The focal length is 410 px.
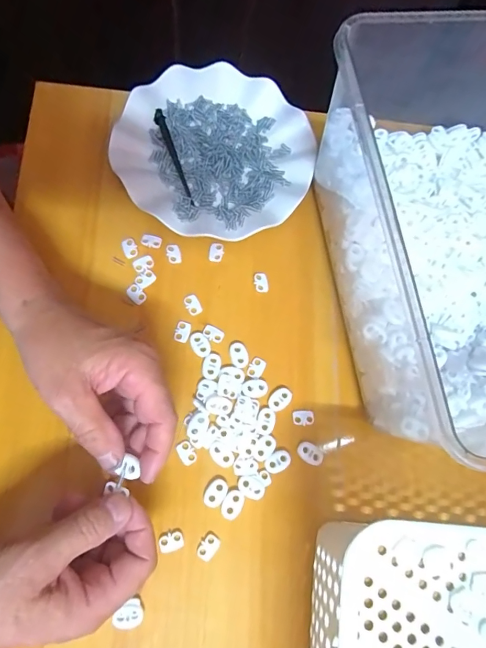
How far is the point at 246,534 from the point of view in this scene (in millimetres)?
317

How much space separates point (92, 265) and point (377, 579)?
354mm

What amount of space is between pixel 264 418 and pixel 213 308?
108 millimetres

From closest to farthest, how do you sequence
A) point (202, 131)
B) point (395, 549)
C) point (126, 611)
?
point (126, 611), point (395, 549), point (202, 131)

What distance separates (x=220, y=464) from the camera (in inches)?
13.03

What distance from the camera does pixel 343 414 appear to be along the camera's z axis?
0.359 metres

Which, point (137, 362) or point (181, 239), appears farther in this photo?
point (181, 239)

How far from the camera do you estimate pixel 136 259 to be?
374 mm

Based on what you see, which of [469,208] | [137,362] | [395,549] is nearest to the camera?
[137,362]

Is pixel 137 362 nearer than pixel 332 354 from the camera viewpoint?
Yes

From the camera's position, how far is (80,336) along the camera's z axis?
25.8 centimetres

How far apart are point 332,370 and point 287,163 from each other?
0.667 ft

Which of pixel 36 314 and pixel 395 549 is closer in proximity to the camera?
pixel 36 314

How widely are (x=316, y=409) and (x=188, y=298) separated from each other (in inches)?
5.87

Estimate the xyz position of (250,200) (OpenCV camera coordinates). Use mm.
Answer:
(7, -115, 398)

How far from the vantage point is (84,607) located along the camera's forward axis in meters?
0.224

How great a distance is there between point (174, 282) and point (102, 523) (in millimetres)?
209

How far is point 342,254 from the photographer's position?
358 millimetres

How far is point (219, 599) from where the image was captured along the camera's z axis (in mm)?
302

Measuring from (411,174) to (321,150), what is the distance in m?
0.082

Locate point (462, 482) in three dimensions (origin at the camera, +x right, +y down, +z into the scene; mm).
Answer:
(189, 138, 359)

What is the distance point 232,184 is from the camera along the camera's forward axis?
40.5 centimetres

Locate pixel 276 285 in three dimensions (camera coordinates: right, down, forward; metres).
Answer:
(0.031, -0.035, 0.391)
